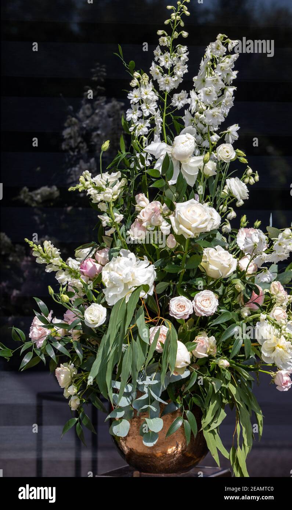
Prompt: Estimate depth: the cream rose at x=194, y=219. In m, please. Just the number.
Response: 1.56

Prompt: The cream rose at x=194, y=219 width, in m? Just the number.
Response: 0.10

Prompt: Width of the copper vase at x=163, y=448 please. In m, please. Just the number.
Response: 0.20

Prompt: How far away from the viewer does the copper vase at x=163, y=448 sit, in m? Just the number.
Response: 1.70

